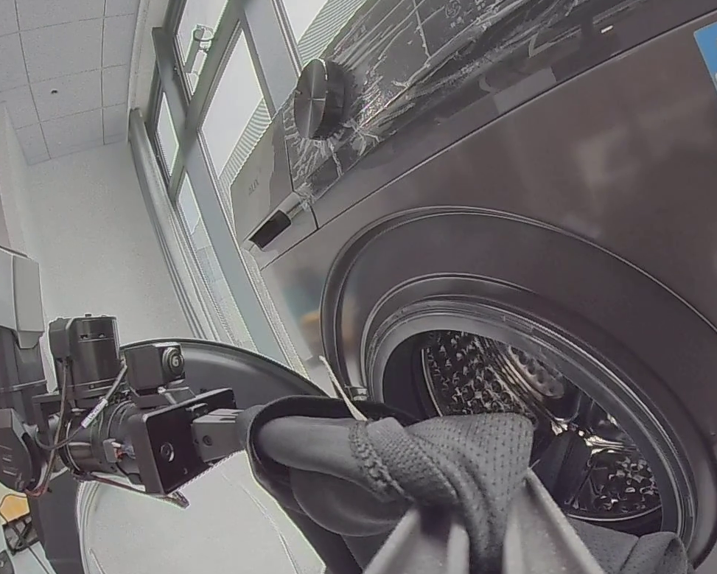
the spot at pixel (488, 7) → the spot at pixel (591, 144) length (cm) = 8.1
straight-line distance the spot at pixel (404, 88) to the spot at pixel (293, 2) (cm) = 156.4
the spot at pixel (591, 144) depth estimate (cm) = 13.8
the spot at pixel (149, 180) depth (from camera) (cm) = 367.4
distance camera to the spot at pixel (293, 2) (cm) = 134.6
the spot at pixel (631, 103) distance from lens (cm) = 11.7
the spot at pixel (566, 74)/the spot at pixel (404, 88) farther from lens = spot at pixel (404, 88)
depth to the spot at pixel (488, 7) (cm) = 14.3
